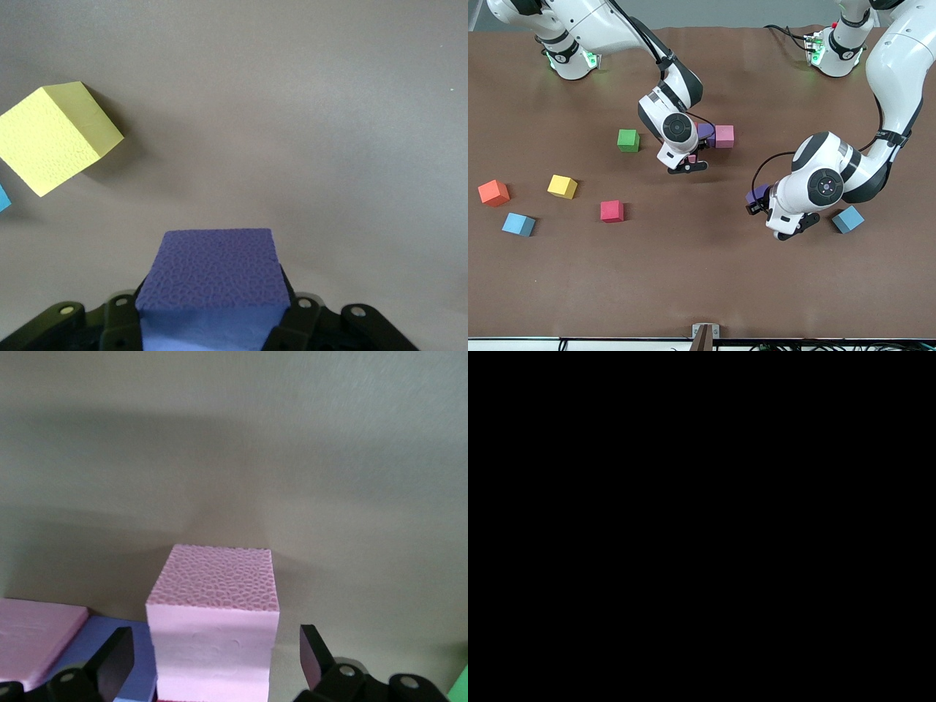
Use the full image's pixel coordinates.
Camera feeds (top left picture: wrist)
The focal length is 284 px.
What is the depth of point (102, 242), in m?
0.31
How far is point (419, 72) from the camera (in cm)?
26.0
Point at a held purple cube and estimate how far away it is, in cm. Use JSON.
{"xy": [212, 274], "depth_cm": 11.9}
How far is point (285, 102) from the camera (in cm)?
26.3
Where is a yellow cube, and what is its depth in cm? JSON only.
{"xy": [58, 139], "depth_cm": 20.1}
